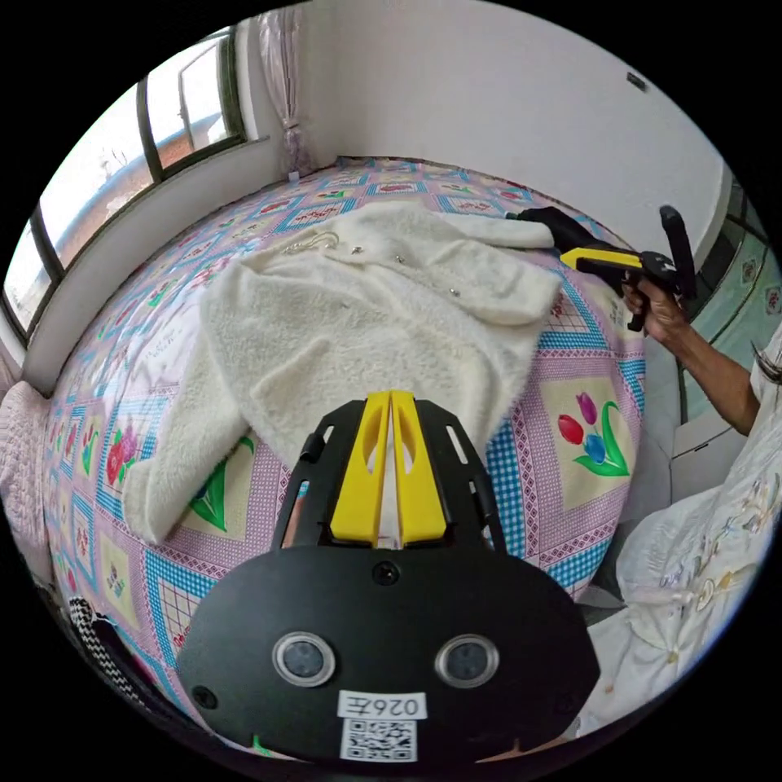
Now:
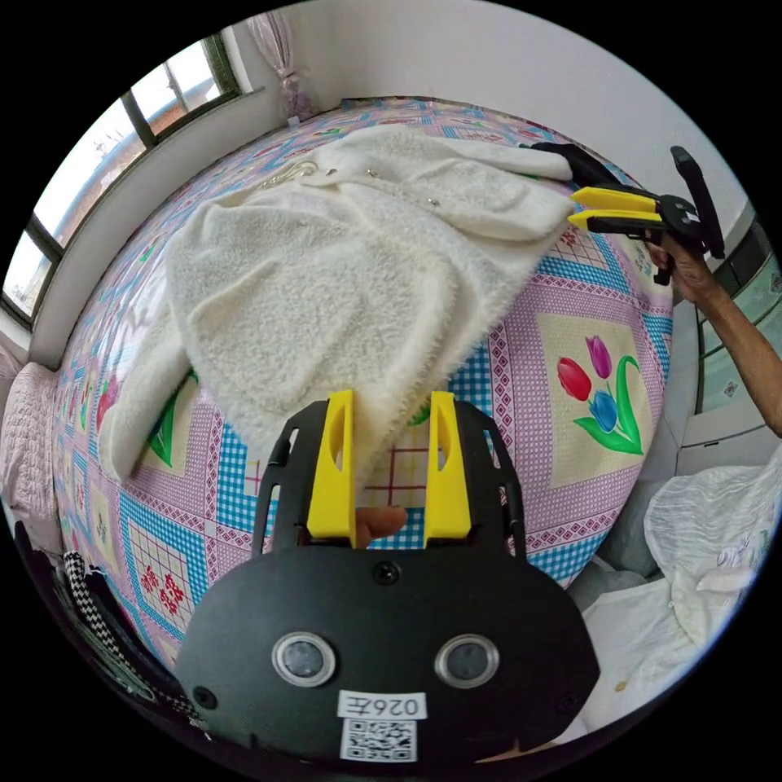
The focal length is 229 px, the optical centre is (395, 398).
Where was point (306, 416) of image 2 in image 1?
moved
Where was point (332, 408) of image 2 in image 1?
moved
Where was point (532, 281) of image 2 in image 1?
[535, 357]
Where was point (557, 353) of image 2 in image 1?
[557, 412]
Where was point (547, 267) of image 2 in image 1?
[543, 342]
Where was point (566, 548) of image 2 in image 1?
[582, 554]
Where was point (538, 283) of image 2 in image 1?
[538, 357]
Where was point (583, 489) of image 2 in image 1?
[587, 509]
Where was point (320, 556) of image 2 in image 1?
on the gripper
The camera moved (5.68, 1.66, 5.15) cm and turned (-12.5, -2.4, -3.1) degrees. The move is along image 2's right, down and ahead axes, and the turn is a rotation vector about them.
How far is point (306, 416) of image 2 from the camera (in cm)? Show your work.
Match in image 1: it moved, so can't triangulate
Depth ≈ 10.2 cm
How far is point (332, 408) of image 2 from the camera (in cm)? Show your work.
Match in image 1: it moved, so can't triangulate
Depth ≈ 10.6 cm
